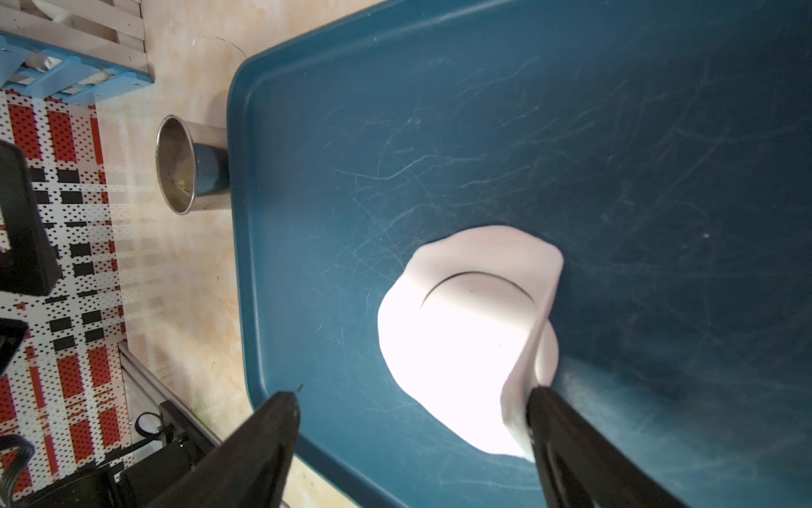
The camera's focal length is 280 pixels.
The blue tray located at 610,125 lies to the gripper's right.
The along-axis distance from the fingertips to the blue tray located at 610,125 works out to 4.5 centimetres.
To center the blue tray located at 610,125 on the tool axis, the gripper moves 7.0 centimetres right and 8.0 centimetres up.
